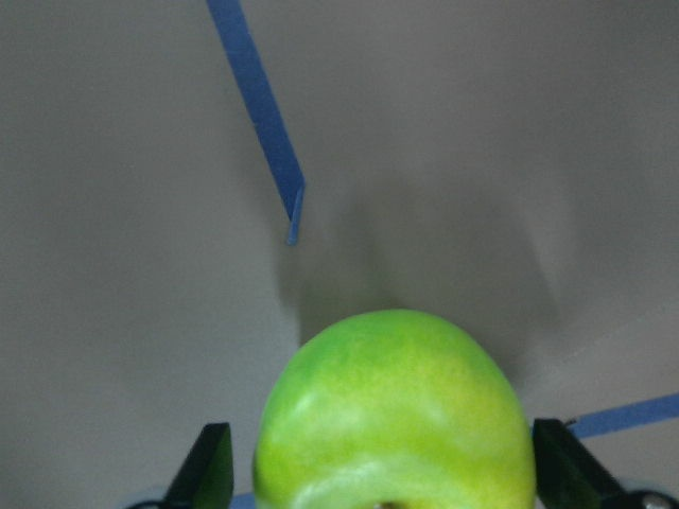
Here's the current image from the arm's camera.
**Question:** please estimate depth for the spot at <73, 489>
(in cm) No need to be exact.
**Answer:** About 22cm.

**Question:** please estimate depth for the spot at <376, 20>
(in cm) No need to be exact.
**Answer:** About 15cm.

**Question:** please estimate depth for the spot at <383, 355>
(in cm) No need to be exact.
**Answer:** About 14cm.

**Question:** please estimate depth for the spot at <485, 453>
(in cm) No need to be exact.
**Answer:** About 13cm.

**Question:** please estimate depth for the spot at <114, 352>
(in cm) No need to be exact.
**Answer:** About 19cm.

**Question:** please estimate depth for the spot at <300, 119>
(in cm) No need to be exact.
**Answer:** About 16cm.

